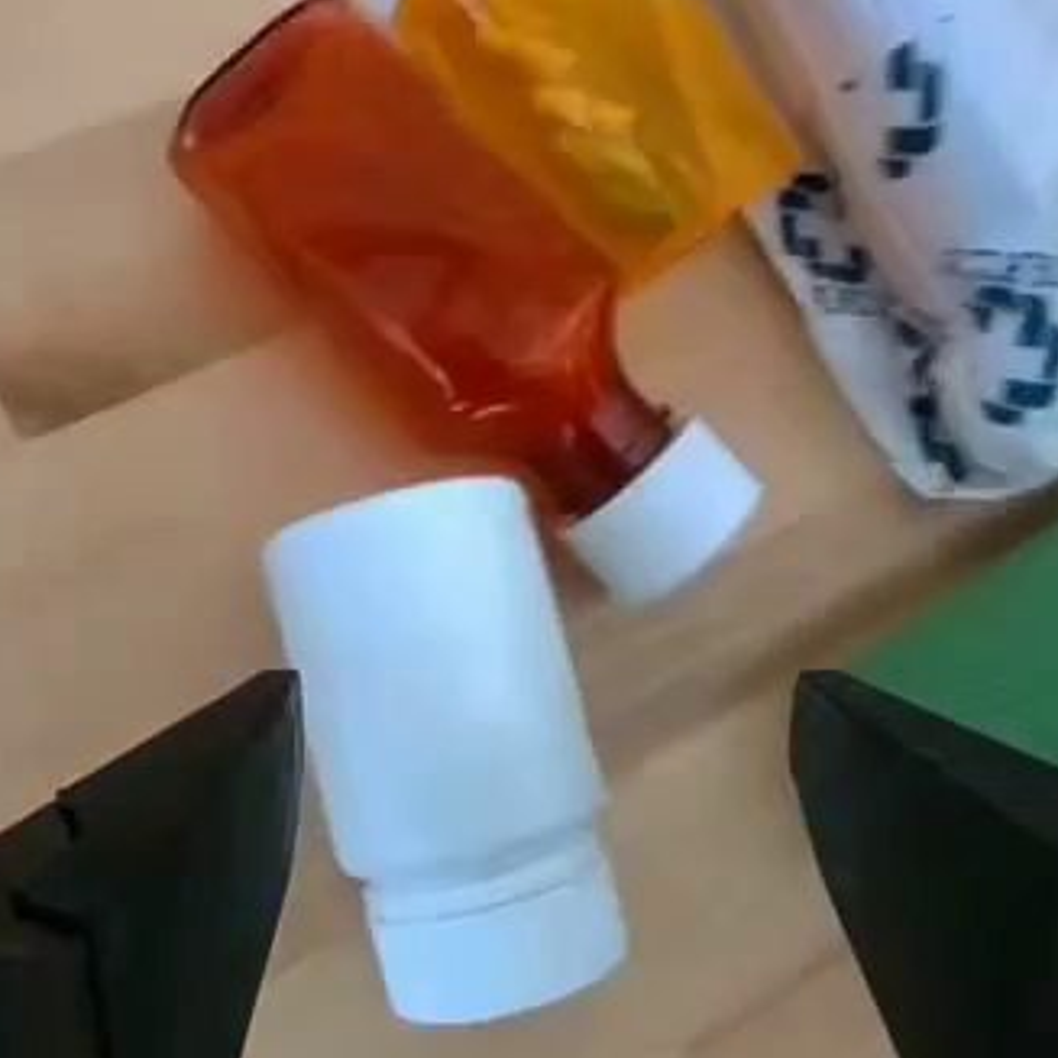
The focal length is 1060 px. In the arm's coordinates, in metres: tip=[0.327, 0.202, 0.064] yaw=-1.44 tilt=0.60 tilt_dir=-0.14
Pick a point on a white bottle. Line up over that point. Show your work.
White bottle: pixel (444, 739)
Where the gripper would land: (468, 725)
Gap right in the picture ≈ -0.003 m
Gap up in the picture ≈ -0.002 m
Picture right, in the arm's axes = (cos(yaw), sin(yaw)) = (cos(-1.44), sin(-1.44)) = (0.130, -0.991)
Picture up, in the arm's axes = (-sin(yaw), cos(yaw)) = (0.991, 0.130)
Move = gap right × picture right + gap up × picture up = -0.003 × (0.130, -0.991) + (-0.002) × (0.991, 0.130) = (-0.002, 0.003) m
Goal = tip + move = (0.327, 0.202) + (-0.002, 0.003) = (0.325, 0.205) m
Distance to move = √((-0.002)² + 0.003²) = 0.004 m
Lined up already (within 0.02 m)? 0.004 < 0.02, so yes
